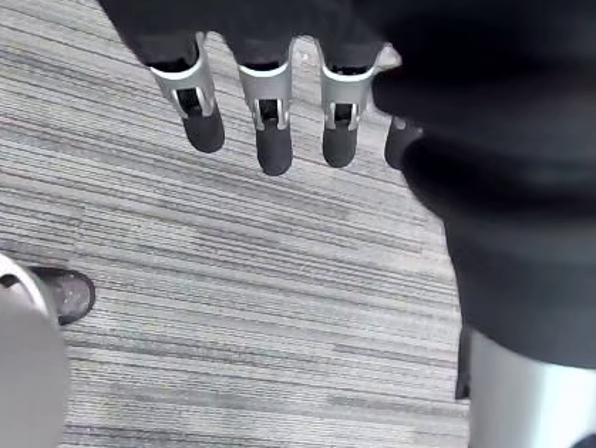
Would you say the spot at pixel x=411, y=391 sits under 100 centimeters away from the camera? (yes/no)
Yes.
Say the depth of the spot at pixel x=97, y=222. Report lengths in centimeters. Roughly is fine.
~56 centimeters.
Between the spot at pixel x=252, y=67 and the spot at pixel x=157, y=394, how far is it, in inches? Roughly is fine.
~21 inches.
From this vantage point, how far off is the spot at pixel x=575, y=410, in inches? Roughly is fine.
~3 inches.
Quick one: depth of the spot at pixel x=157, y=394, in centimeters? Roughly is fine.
~57 centimeters.
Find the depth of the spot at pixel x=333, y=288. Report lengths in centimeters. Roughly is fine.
~63 centimeters.
